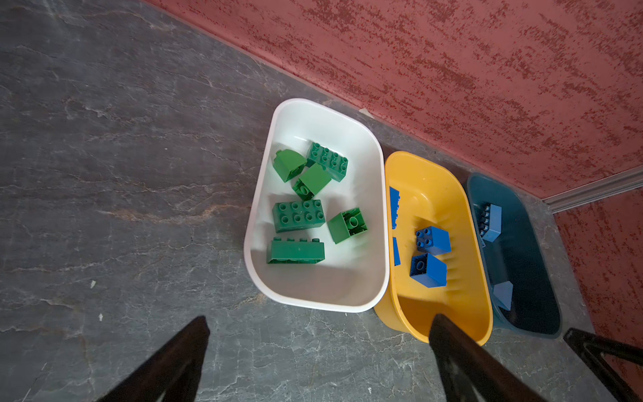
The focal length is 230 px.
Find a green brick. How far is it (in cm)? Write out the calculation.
Pixel: (347, 223)
Endpoints: (330, 231), (362, 217)
Apparent span = sqrt((362 - 330)^2 + (231 - 217)^2) = 35 px
True span: about 4.7 cm
Depth = focal length * true span / apparent span = 230 * 4.7 / 35 = 30.9 cm
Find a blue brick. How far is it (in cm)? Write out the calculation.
Pixel: (432, 240)
Endpoints: (416, 243), (449, 238)
Apparent span = sqrt((449 - 416)^2 + (243 - 238)^2) = 33 px
True span: about 5.1 cm
Depth = focal length * true span / apparent span = 230 * 5.1 / 33 = 35.5 cm
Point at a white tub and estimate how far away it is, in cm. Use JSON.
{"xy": [342, 283], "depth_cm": 29.3}
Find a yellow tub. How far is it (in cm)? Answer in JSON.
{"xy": [434, 203], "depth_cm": 41.7}
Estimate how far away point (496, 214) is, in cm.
44.4
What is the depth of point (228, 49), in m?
0.381
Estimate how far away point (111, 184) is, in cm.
24.3
